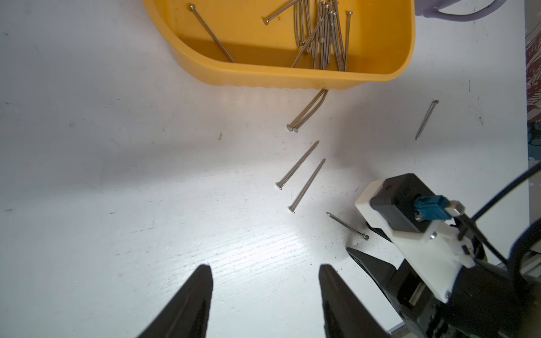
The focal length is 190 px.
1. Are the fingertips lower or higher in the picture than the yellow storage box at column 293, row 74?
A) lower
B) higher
A
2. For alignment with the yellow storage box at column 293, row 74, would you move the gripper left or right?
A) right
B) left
A
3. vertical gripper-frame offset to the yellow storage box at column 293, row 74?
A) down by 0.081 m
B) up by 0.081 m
B
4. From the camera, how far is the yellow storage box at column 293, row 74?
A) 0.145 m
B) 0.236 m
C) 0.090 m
A
